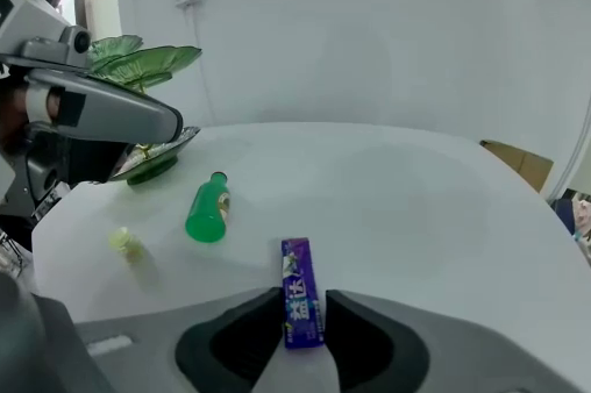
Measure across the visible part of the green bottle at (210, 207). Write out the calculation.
Actual size ≈ 3.3 cm
Edge pixels: (192, 204), (228, 210)
Size in the image = √((228 − 192)² + (210 − 204)²) = 36 px
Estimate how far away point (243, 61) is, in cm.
46.6
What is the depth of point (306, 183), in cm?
21.8
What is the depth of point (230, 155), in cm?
31.0
